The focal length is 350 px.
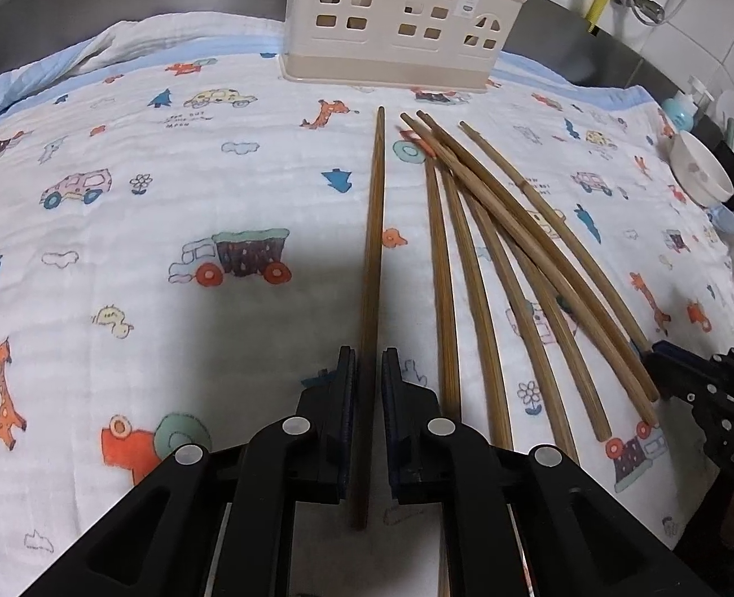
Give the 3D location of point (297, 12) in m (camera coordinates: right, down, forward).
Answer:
(-0.049, -0.194, 0.175)

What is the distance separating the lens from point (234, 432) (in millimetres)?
108

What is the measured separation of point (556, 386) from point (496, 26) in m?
0.276

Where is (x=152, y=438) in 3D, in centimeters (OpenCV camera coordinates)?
(-7.5, 5.1, 9.8)

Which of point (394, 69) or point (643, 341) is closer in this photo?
point (643, 341)

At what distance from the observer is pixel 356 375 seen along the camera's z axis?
0.122 metres

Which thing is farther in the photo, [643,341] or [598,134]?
[598,134]

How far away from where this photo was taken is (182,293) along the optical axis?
0.127 metres

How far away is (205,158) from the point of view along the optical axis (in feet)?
0.538

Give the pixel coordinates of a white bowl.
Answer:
(701,177)

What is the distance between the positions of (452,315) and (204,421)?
107 mm

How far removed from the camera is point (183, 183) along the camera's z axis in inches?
6.03

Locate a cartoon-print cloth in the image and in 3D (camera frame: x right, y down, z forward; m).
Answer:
(140,245), at (-0.103, -0.022, 0.132)

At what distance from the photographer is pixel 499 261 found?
165mm

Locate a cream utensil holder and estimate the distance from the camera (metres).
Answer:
[399, 19], 0.191 metres

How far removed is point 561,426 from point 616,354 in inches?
2.32

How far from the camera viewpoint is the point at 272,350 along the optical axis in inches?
4.92

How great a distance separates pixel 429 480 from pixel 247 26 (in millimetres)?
362

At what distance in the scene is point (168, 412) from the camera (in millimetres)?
104

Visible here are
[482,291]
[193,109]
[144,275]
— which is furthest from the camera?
[193,109]
